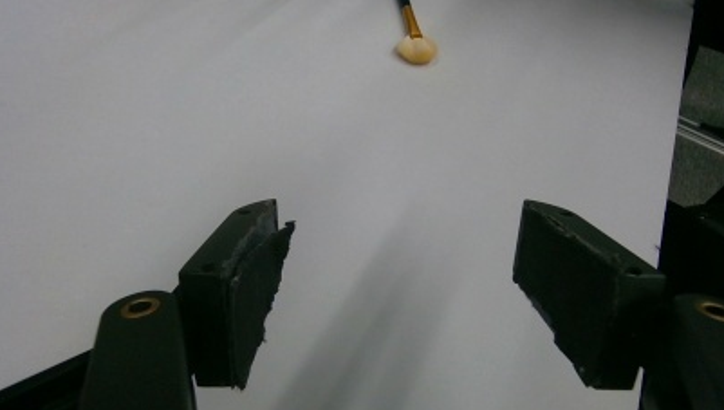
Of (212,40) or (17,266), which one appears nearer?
(17,266)

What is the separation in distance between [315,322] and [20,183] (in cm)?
15.6

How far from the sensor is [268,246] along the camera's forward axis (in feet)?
0.295

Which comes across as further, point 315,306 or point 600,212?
point 600,212

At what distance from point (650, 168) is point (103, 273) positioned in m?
0.294

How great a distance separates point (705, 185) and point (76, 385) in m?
1.367

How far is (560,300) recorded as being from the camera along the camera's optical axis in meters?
0.084

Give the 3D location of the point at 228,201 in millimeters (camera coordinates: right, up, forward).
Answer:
(-65, 2, 192)

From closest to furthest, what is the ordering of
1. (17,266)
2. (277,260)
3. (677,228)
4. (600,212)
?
1. (277,260)
2. (17,266)
3. (600,212)
4. (677,228)

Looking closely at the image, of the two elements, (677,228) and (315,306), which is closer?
(315,306)

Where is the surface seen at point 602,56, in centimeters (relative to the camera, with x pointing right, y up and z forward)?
(17.5, 10.8, 28.1)

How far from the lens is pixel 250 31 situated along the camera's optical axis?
0.842 feet

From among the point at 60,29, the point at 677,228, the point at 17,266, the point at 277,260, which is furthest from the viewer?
the point at 677,228

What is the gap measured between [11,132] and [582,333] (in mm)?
262

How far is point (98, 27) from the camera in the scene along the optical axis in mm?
246

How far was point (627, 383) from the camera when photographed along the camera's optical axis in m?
0.073

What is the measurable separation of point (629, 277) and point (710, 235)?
352 mm

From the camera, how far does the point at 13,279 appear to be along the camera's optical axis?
0.163 m

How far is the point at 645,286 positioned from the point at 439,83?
0.203 m

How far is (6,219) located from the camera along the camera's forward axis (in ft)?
0.579

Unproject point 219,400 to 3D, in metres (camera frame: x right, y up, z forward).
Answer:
(-0.054, -0.074, 0.148)

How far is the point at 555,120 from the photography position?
244 mm

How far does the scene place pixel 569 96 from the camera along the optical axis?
256 millimetres
